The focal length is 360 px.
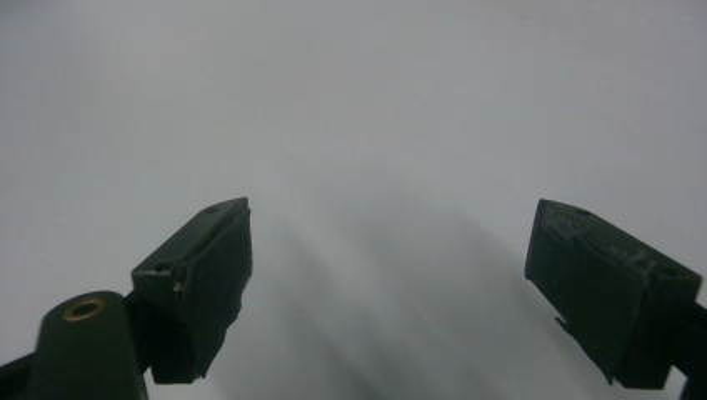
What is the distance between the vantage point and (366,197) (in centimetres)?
16.8

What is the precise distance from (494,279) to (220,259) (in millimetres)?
110

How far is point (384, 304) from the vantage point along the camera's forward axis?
139 millimetres

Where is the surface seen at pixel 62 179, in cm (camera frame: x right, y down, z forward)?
(-14.4, -1.0, 17.8)

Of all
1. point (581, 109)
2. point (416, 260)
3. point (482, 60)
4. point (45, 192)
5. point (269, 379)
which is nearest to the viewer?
point (269, 379)

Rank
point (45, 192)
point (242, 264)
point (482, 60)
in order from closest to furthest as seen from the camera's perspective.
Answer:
point (242, 264), point (45, 192), point (482, 60)

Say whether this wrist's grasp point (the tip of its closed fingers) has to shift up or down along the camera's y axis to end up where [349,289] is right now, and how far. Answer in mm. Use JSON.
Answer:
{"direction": "down", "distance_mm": 29}

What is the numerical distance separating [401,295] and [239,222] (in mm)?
79

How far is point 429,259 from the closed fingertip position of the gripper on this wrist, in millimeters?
47

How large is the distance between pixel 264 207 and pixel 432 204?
0.08m

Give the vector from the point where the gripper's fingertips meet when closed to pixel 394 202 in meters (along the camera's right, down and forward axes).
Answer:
(0.010, -0.005, 0.054)

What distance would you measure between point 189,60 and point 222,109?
0.06m

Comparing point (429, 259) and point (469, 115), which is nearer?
point (429, 259)

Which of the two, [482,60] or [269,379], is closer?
[269,379]

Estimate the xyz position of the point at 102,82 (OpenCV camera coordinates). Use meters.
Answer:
(-0.155, -0.072, 0.222)

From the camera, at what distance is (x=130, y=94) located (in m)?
0.21

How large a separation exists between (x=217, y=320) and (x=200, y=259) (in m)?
0.01

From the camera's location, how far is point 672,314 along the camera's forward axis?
62 mm

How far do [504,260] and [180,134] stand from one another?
0.564ft

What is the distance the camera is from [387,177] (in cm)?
17.5

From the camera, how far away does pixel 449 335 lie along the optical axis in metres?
0.13

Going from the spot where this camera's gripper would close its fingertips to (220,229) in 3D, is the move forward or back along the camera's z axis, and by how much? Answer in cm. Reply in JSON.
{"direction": "back", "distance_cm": 3.4}

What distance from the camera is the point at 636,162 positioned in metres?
0.18

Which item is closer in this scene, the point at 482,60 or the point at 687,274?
the point at 687,274

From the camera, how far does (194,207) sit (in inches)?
6.56

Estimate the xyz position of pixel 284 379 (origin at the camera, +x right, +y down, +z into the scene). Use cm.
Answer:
(-2.4, 6.2, 12.5)

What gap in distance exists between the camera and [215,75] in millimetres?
222
